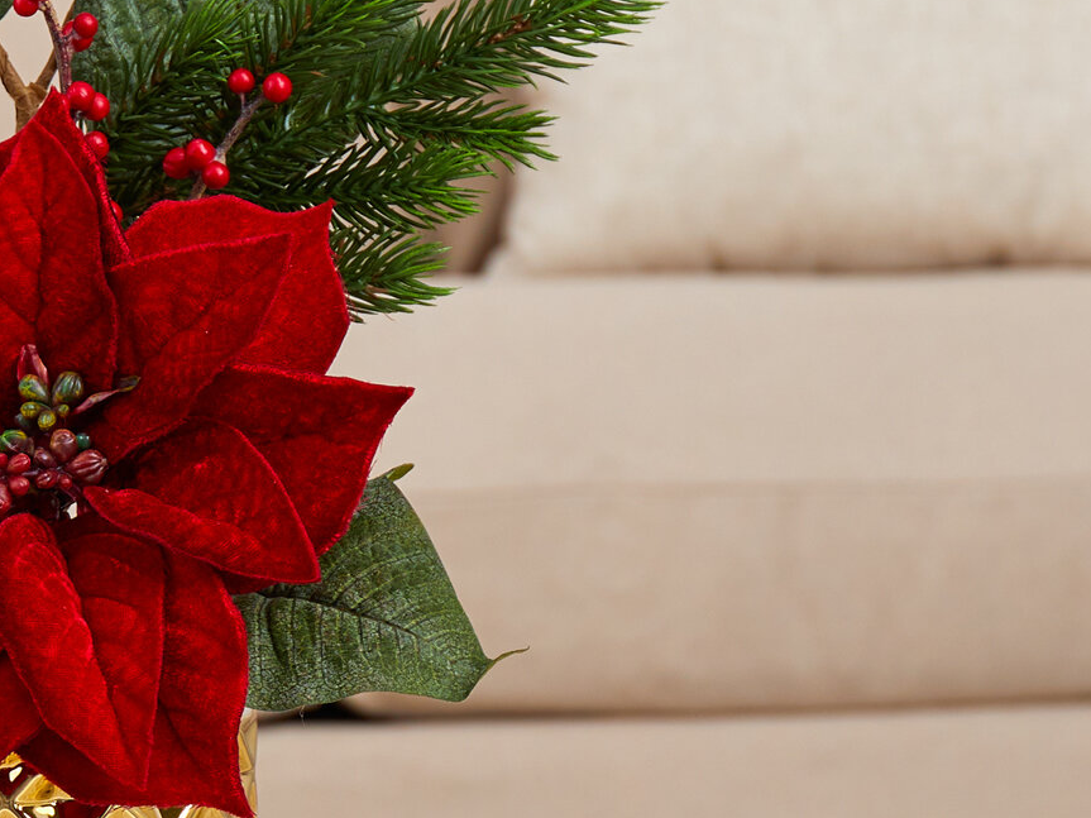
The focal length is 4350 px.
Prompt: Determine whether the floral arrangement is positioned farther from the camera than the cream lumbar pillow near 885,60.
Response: No

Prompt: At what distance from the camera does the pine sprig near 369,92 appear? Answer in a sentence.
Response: That's 4.0 feet.

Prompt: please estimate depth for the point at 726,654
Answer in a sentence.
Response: The point at 726,654 sits about 7.2 feet away.

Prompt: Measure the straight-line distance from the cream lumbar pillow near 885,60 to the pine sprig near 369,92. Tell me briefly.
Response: 4.9 feet

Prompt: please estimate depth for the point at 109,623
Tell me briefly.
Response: 3.7 feet, roughly.

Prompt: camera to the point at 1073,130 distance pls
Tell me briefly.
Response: Close to 8.7 feet.

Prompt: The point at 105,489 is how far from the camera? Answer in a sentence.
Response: The depth is 3.7 feet.

